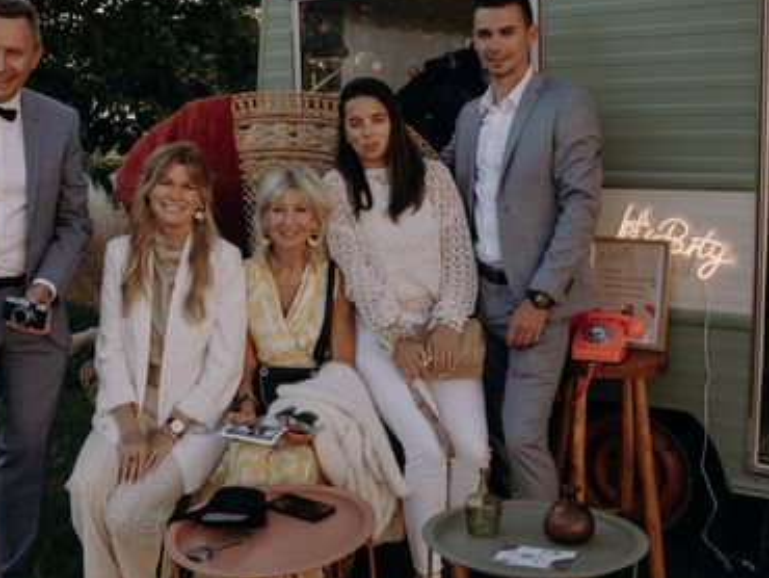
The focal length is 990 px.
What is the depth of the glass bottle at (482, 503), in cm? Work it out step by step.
Edge pixels: (485, 469), (478, 538)
Actual size parallel to the image plane ≈ 20.1 cm
Size in the image = sqrt((485 - 478)^2 + (538 - 469)^2) = 69 px
Distance = focal length * actual size / size in the image = 990 * 20.1 / 69 = 288.4 cm
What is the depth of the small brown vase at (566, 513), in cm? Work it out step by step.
Edge pixels: (569, 486), (569, 546)
Actual size parallel to the image plane ≈ 17.0 cm
Size in the image = 546 - 486 = 60 px
Distance = focal length * actual size / size in the image = 990 * 17.0 / 60 = 280.5 cm
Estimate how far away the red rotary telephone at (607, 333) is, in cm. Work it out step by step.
Edge pixels: (571, 336), (643, 336)
Actual size parallel to the image plane ≈ 27.0 cm
Size in the image = 643 - 571 = 72 px
Distance = focal length * actual size / size in the image = 990 * 27.0 / 72 = 371.2 cm
